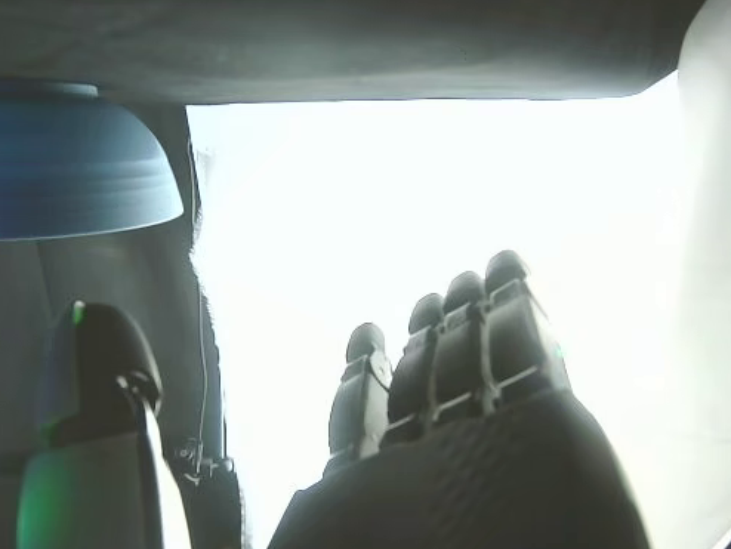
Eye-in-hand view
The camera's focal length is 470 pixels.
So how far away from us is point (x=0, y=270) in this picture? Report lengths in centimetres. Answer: It's about 67.3 cm away.
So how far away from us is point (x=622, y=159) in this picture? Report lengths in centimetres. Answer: It's about 28.6 cm away.
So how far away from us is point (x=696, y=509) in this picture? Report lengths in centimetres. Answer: It's about 30.7 cm away.
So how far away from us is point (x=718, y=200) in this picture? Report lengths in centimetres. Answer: It's about 24.5 cm away.
